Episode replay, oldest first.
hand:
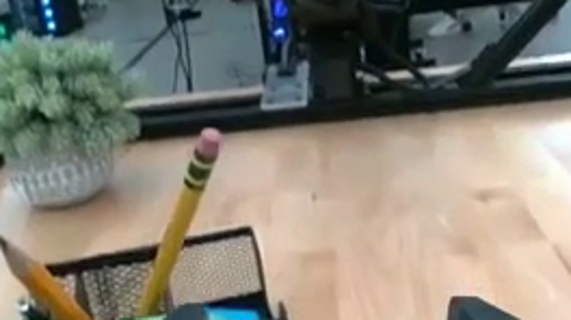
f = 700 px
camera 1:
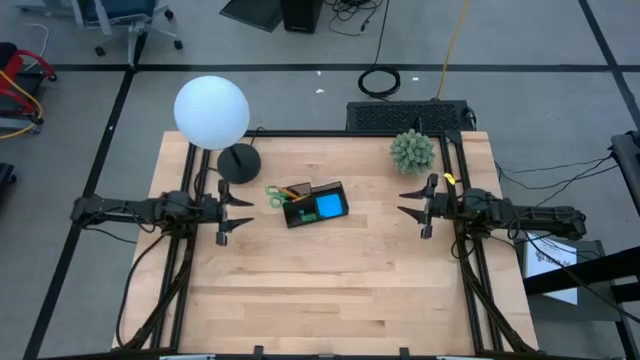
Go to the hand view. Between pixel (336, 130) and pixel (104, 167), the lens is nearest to pixel (104, 167).
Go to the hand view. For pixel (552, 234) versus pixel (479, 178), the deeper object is pixel (479, 178).
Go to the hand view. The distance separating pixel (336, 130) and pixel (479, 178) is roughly 19.3cm.
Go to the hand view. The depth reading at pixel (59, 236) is 56.3cm.
